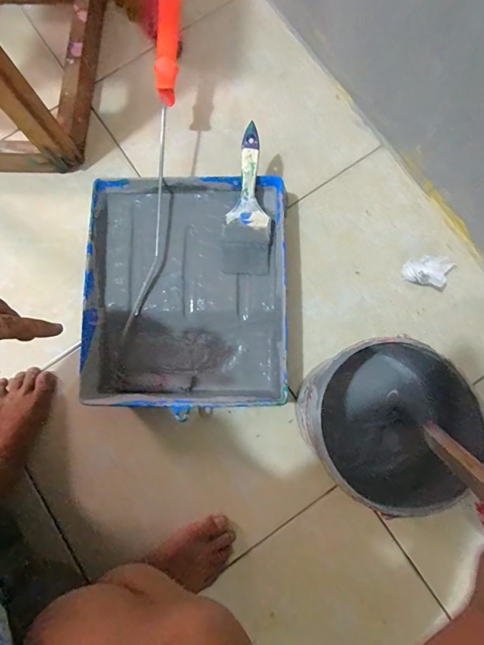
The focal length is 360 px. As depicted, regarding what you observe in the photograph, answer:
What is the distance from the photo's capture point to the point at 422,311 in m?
0.568

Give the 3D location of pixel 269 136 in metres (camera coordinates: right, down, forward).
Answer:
(0.047, -0.326, 0.634)

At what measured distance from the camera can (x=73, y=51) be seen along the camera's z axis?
59.8cm

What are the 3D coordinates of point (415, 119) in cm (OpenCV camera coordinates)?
(27.6, -32.3, 57.7)

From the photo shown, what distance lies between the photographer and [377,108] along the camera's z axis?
628 millimetres

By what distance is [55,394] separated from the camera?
0.555 meters

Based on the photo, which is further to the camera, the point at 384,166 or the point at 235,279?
the point at 384,166

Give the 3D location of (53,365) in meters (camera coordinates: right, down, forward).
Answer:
(-0.297, 0.068, 0.571)

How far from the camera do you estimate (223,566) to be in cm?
51.4

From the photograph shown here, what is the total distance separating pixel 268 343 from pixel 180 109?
1.447 ft

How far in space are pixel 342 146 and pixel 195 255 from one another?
12.88 inches

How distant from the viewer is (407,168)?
623 millimetres

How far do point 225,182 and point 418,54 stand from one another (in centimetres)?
33.6

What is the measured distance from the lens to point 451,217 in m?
0.606

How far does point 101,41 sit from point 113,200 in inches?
12.37

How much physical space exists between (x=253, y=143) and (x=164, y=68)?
16.3cm

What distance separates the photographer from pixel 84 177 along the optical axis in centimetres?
63.0

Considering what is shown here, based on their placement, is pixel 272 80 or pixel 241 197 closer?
pixel 241 197

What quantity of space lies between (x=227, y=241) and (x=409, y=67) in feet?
1.262

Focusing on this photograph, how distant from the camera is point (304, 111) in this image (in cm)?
64.7

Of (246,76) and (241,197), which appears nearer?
(241,197)
